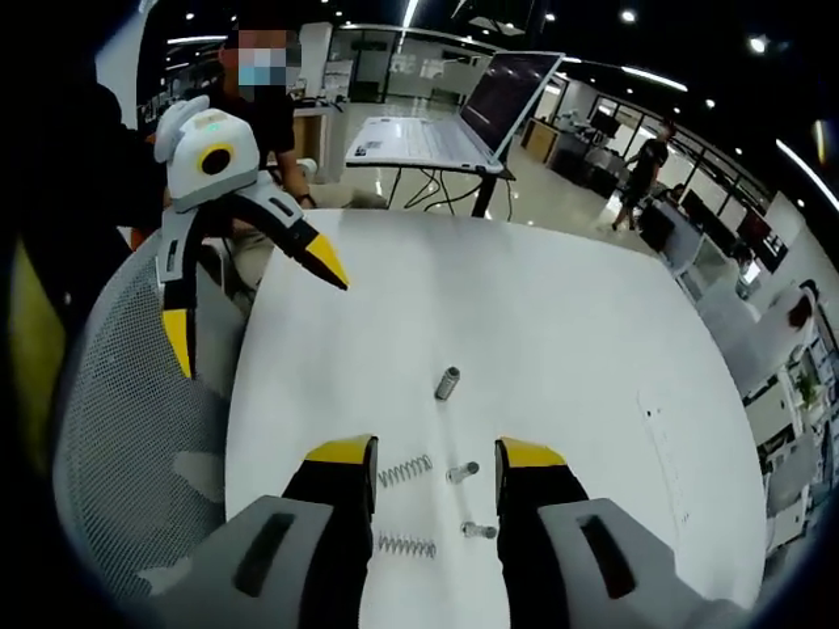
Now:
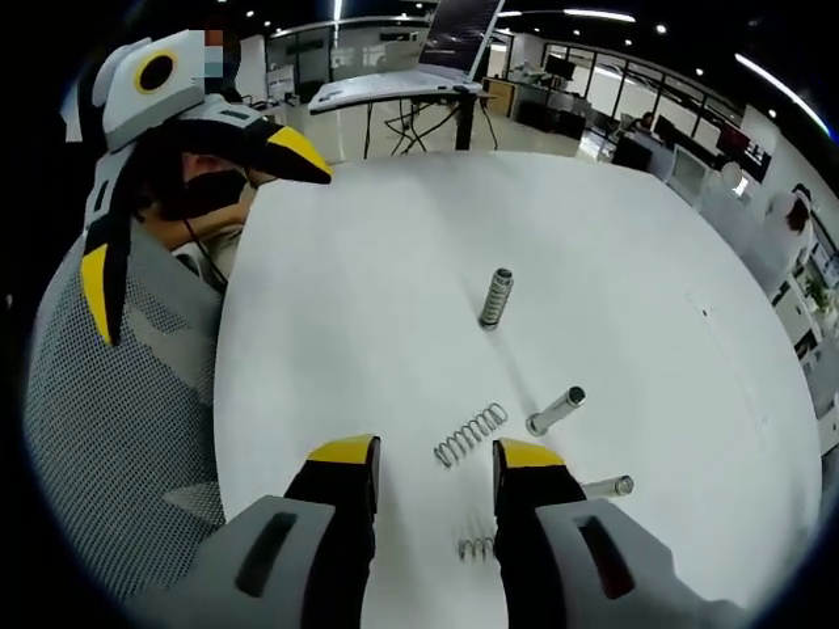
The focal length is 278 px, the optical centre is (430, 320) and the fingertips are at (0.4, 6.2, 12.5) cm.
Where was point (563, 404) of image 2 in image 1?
[466, 470]
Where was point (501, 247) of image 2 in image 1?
[474, 329]
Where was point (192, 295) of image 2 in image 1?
[223, 315]
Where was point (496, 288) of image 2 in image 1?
[445, 380]
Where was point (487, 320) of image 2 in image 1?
[439, 395]
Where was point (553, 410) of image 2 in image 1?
[463, 471]
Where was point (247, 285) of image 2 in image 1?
[268, 317]
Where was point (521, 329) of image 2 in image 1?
[464, 406]
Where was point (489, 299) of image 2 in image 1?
[442, 383]
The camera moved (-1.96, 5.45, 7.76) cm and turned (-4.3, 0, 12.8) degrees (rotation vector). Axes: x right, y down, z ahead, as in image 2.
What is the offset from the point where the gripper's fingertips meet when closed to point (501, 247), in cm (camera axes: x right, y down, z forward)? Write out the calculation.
Same point in image 1: (474, 329)
Lens distortion: too large to triangulate
Estimated depth: about 29.3 cm
Right of the camera: about 7.8 cm
Down from the camera: about -8.1 cm
From the fingertips = (right, down, depth) - fingertips = (7.8, -8.1, 29.3) - (0.4, 6.2, 12.5) = (7.4, -14.3, 16.8) cm
If I closed now, would that point be between the fingertips? no
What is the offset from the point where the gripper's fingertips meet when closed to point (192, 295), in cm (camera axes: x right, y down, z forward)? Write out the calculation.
Same point in image 1: (223, 315)
Lens distortion: too large to triangulate
Estimated depth: about 19.8 cm
Right of the camera: about -23.5 cm
Down from the camera: about -2.4 cm
From the fingertips = (right, down, depth) - fingertips = (-23.5, -2.4, 19.8) - (0.4, 6.2, 12.5) = (-23.9, -8.6, 7.3) cm
If I closed now, would that point be between the fingertips? no
